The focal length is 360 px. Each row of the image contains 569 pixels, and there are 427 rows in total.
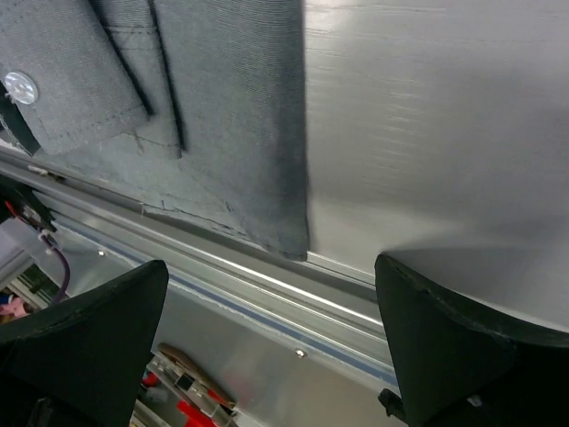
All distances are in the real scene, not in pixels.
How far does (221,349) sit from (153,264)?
10.42 inches

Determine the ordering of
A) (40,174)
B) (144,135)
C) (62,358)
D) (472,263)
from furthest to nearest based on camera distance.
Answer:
(40,174) > (144,135) > (472,263) > (62,358)

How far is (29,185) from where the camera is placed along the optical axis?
1.062 feet

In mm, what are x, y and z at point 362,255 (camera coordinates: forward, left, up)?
(151, -32, -18)

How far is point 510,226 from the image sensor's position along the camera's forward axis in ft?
0.346

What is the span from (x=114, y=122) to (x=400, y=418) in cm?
23.4

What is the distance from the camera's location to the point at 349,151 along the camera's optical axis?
4.59 inches

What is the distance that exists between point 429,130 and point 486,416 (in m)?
0.068

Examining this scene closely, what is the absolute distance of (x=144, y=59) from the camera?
131 millimetres

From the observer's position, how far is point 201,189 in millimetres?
180

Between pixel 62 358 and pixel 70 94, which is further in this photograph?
pixel 70 94

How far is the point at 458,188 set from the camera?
0.106m

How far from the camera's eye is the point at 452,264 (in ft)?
0.419

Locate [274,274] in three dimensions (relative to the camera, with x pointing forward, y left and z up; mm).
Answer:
(198, 6, -33)

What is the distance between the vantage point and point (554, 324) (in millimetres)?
123

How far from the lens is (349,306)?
18.0 centimetres

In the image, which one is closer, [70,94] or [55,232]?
[70,94]

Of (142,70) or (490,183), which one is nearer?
(490,183)

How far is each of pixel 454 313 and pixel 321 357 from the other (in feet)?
0.577

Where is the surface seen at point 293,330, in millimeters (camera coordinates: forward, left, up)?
(236, -6, -76)

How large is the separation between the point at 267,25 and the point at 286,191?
6.3 centimetres

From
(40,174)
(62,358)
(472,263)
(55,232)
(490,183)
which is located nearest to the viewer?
(62,358)

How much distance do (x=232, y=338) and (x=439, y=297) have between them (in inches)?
10.18
